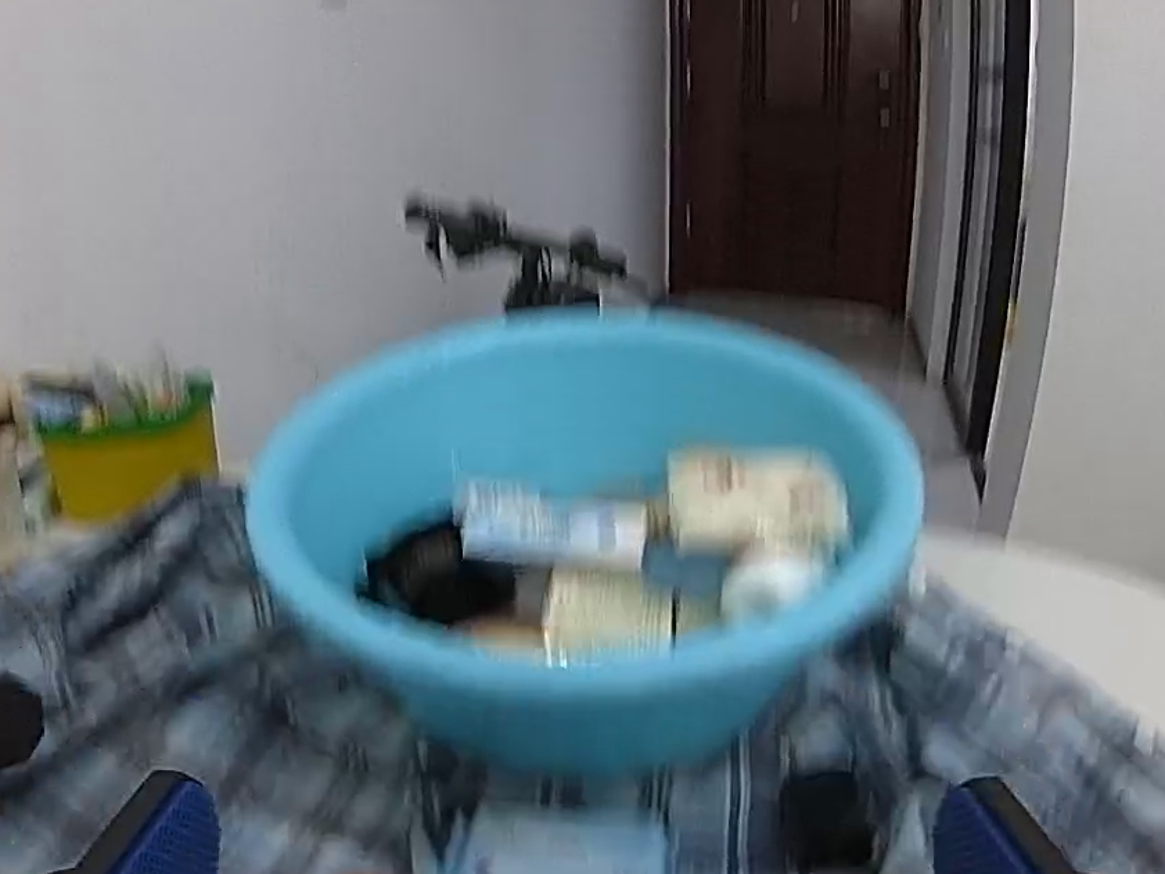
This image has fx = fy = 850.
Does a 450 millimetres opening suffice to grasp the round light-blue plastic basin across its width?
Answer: Yes.
